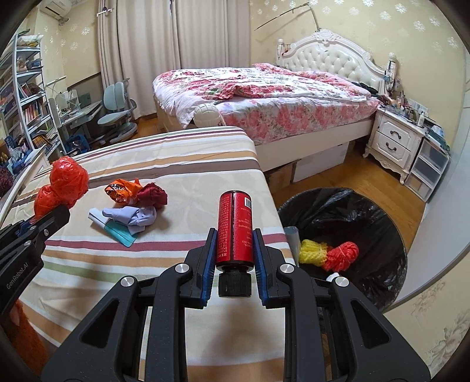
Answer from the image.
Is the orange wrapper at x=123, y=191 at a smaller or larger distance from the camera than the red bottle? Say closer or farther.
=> farther
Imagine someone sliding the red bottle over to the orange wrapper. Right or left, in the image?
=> left
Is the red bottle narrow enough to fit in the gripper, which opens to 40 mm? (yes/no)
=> yes
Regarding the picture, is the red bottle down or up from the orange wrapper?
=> down
